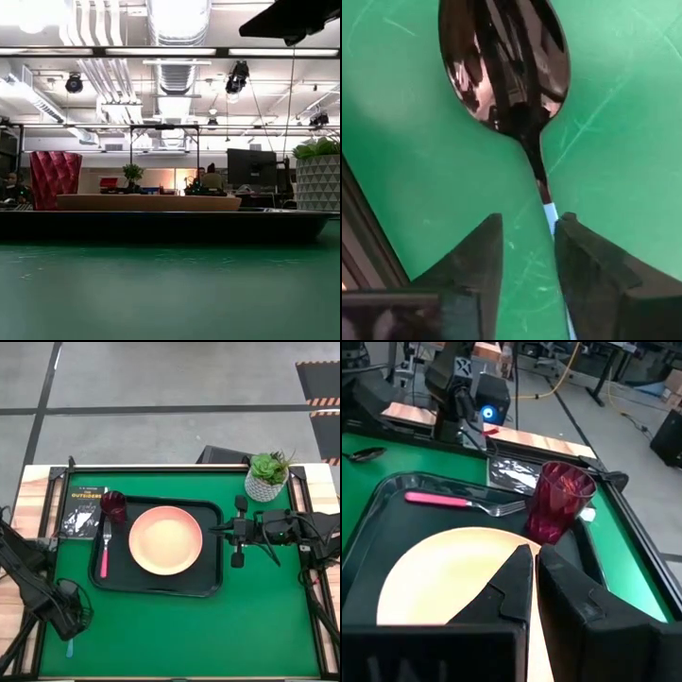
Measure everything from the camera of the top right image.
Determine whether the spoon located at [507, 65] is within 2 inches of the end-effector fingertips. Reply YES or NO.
NO
